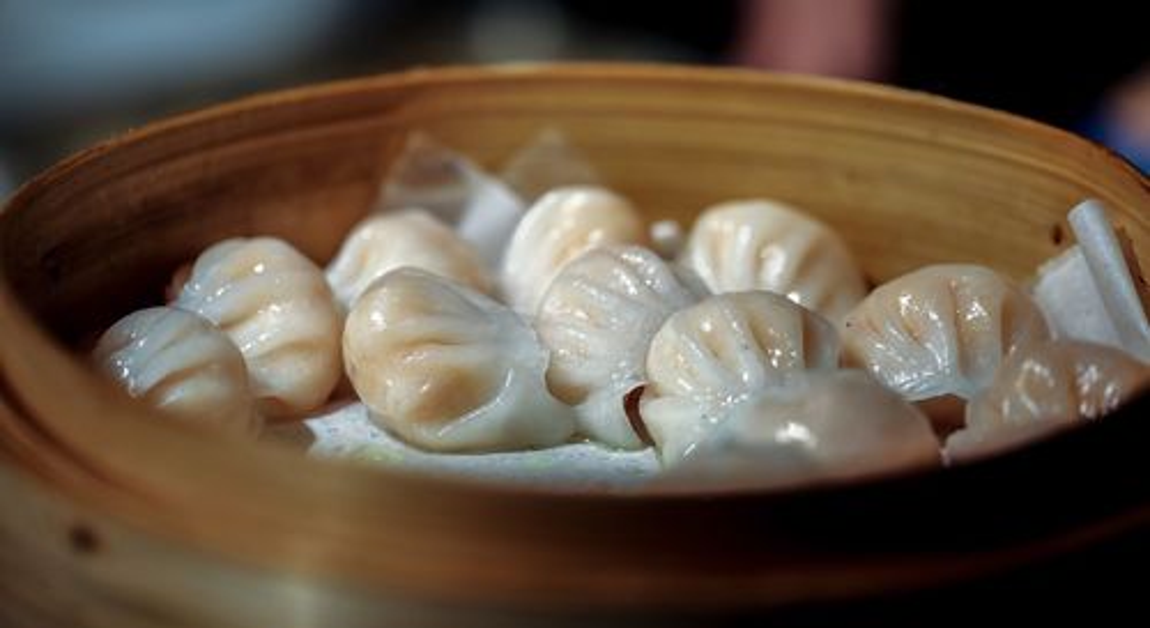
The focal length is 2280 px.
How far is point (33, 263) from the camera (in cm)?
54.1
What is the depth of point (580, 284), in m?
0.565
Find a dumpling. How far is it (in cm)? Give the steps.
Pixel: (810, 435)
Endpoints: (661, 481), (925, 417)
Size in pixels = sqrt((925 - 661)**2 + (481 - 417)**2) = 272 px
Physical size ~ 5.5 cm
Depth = focal length * physical size / size in pixels = 2280 * 5.5 / 272 = 46.1 cm
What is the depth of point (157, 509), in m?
0.430
